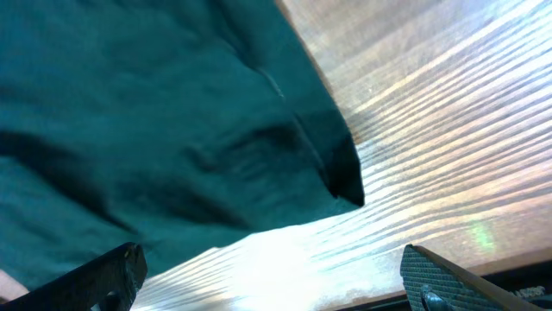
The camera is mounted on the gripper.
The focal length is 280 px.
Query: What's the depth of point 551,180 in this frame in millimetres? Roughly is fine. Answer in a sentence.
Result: I'd estimate 186 mm.
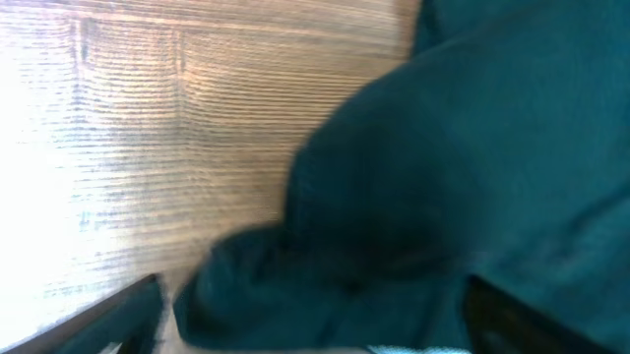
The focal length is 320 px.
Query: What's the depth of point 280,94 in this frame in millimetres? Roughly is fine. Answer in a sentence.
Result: I'd estimate 160 mm.
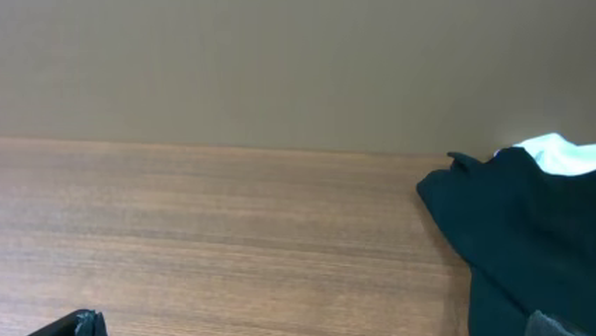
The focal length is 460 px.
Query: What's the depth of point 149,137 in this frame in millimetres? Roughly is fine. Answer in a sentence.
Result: I'd estimate 670 mm.
